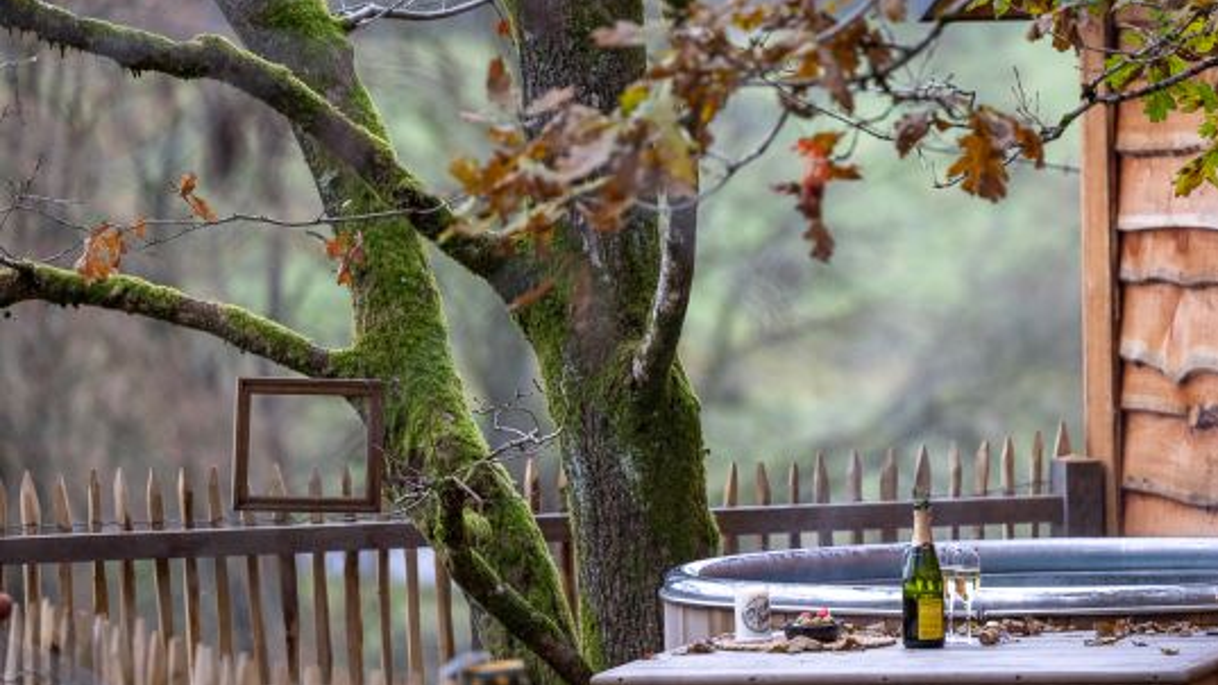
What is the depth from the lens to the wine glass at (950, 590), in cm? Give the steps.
Opposite edges: (948, 543), (951, 634)
Physical size across the line of sight ~ 22.9 cm
Size in pixels = sqrt((951 - 948)**2 + (634 - 543)**2) = 91 px
Focal length ~ 4490 px
Depth = focal length * physical size / size in pixels = 4490 * 22.9 / 91 = 1129.9 cm
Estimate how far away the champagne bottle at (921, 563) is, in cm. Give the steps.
Opposite edges: (923, 496), (922, 648)
Physical size across the line of sight ~ 35.3 cm
Size in pixels = sqrt((923 - 922)**2 + (648 - 496)**2) = 152 px
Depth = focal length * physical size / size in pixels = 4490 * 35.3 / 152 = 1042.7 cm
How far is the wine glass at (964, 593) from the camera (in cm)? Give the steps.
Opposite edges: (966, 545), (966, 638)
Physical size across the line of sight ~ 23.1 cm
Size in pixels = 638 - 545 = 93 px
Depth = focal length * physical size / size in pixels = 4490 * 23.1 / 93 = 1115.3 cm
